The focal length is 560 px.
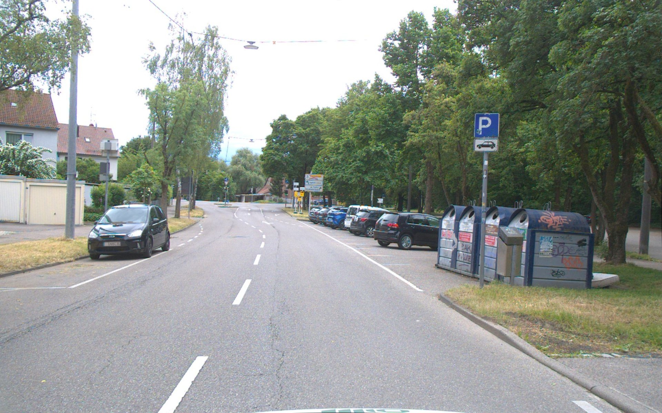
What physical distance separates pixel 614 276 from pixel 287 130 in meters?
68.9

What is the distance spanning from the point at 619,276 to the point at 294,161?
6684cm

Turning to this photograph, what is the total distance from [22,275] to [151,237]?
4564 millimetres

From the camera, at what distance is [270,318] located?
25.6 feet

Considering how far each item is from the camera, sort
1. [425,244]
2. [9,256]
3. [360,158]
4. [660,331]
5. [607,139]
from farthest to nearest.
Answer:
[360,158] → [425,244] → [607,139] → [9,256] → [660,331]

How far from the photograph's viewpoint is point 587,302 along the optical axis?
28.4 ft

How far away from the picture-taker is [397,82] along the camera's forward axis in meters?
34.1

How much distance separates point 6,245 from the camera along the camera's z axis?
17.7 meters

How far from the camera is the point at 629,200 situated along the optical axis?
1564 cm

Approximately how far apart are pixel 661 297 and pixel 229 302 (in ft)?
22.5

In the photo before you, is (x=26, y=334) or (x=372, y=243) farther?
(x=372, y=243)

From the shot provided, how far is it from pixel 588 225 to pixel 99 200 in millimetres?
35035

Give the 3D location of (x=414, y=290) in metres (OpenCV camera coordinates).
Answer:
(1.48, 1.58, 10.50)

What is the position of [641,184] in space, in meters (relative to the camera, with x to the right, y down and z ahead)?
(5.92, -0.35, 10.81)

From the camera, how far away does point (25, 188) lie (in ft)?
101

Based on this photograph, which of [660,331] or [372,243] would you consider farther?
[372,243]

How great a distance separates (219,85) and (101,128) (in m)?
41.6

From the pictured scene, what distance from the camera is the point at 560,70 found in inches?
493

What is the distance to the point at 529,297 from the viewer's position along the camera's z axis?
8.77m

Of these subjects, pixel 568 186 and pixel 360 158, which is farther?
pixel 360 158

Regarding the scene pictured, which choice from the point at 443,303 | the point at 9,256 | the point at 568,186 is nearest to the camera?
the point at 443,303

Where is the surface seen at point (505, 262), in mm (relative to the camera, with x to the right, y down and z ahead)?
(3115, 1035, 10241)

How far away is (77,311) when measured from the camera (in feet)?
27.4
